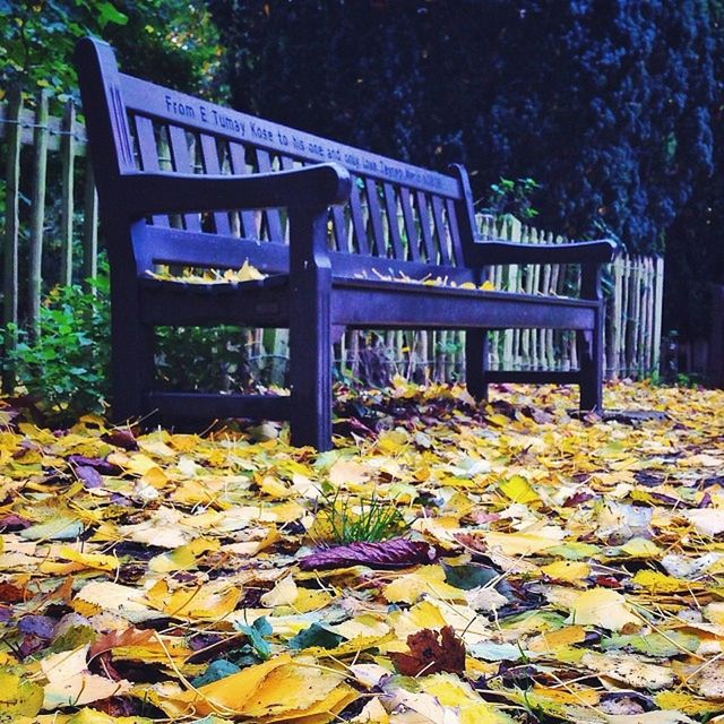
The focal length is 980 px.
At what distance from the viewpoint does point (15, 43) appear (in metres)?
5.00

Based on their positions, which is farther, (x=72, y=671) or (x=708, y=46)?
(x=708, y=46)

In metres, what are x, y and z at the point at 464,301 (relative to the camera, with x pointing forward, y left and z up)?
(3.45, -0.36, 0.21)

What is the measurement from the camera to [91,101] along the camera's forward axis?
298 cm

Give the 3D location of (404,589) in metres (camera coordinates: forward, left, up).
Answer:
(1.30, -0.06, -0.30)

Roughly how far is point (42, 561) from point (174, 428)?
1632 millimetres

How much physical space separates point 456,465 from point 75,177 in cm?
496

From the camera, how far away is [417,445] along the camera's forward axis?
3.02 metres

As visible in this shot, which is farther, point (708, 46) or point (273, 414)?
point (708, 46)

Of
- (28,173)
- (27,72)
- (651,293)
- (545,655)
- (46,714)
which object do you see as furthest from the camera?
(651,293)

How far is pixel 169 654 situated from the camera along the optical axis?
3.41 ft

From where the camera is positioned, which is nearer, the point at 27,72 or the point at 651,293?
the point at 27,72

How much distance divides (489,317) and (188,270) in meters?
1.13

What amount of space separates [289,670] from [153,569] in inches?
22.2

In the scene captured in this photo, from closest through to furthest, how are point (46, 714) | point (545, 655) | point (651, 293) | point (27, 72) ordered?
point (46, 714), point (545, 655), point (27, 72), point (651, 293)

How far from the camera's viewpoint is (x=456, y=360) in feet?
21.6

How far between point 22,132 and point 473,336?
7.54 feet

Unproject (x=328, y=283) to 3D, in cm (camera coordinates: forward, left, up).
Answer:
(265, 9, 21)

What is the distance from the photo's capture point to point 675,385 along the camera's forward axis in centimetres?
896

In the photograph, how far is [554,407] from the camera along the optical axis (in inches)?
195

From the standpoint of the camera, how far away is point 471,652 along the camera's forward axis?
108cm

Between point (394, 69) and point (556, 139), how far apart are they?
162cm

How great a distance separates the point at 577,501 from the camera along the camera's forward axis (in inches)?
80.9
